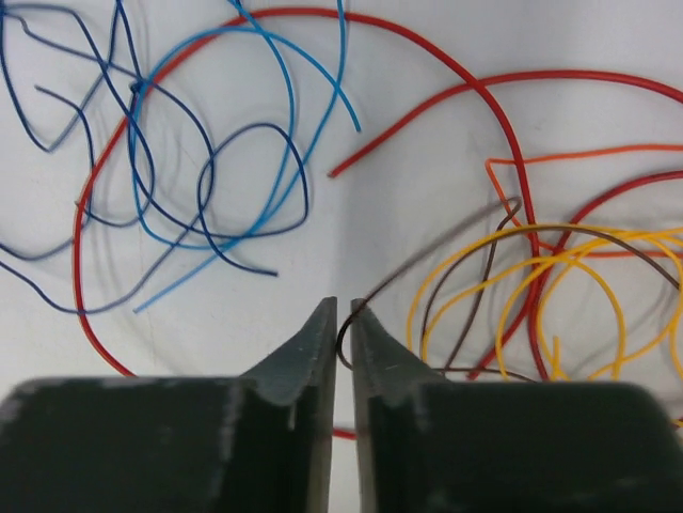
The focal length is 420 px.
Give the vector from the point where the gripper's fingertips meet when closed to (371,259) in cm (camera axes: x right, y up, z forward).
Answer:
(1.3, 1.7, 4.1)

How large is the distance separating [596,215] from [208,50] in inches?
7.22

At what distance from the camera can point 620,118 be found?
16.4cm

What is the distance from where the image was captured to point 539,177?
0.17 m

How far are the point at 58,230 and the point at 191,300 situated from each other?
82 mm

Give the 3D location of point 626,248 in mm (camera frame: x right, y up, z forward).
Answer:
(111, 4, 163)

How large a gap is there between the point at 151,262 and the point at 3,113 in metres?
0.11

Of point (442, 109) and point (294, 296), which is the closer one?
point (442, 109)

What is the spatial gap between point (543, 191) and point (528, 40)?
6.1 cm

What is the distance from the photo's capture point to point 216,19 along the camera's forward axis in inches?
7.27

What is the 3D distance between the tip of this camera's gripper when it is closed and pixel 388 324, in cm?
5.2

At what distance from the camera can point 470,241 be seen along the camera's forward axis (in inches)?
7.17

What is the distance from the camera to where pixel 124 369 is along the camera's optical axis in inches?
8.64

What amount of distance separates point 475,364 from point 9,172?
0.26 meters

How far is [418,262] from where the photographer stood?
18.8cm

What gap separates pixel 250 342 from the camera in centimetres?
20.9

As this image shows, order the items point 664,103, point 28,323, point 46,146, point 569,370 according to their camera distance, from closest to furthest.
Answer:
point 664,103
point 569,370
point 46,146
point 28,323

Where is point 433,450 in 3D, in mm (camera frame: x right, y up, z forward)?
(7, -15, 32)

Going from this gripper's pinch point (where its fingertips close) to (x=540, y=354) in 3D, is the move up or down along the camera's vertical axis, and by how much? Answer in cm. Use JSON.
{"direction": "down", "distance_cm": 2.5}

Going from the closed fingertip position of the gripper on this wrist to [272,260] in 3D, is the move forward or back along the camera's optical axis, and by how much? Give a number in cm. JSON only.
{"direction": "forward", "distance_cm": 5.0}

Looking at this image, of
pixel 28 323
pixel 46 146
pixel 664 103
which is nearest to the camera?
pixel 664 103

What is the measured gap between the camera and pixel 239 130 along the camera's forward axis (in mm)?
191

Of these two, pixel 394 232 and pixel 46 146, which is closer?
pixel 394 232

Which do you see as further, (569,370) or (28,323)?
(28,323)

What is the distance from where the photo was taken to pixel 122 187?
0.21 m

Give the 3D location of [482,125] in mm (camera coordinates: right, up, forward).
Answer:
(57, 56, 173)

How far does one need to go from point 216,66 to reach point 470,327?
0.17 meters
